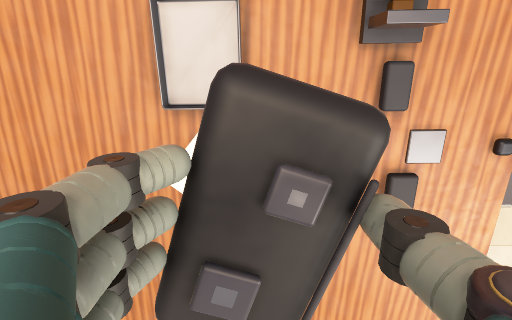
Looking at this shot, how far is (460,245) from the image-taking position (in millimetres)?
136

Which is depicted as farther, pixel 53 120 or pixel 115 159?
pixel 53 120

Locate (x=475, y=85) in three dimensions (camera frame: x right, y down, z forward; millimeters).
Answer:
(415, -141, 550)

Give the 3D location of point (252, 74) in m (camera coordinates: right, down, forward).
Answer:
(-0.002, -0.050, 0.169)

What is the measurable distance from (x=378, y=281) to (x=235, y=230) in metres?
0.643

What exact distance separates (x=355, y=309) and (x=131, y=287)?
0.707 metres

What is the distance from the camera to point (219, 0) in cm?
50.8

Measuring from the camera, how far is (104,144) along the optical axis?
1.977 ft

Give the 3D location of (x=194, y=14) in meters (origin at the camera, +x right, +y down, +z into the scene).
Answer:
(-0.109, -0.258, 0.516)

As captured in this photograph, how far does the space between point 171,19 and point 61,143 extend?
343 mm

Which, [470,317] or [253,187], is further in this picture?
[253,187]

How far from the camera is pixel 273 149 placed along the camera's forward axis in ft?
0.582

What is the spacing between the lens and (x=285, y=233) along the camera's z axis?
0.198 m

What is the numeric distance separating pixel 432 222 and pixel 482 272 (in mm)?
41

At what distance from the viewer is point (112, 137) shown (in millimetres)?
597

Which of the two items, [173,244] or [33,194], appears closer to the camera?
[33,194]

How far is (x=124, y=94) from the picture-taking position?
568mm

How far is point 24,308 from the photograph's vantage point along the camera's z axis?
6.4 cm

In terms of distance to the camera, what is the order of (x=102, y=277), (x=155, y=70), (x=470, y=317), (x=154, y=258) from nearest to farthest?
1. (x=470, y=317)
2. (x=102, y=277)
3. (x=154, y=258)
4. (x=155, y=70)

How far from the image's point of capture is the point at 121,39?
535mm

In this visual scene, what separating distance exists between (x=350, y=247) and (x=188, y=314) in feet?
1.743

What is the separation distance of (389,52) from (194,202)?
0.498m

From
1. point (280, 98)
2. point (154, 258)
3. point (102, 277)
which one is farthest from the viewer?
point (154, 258)
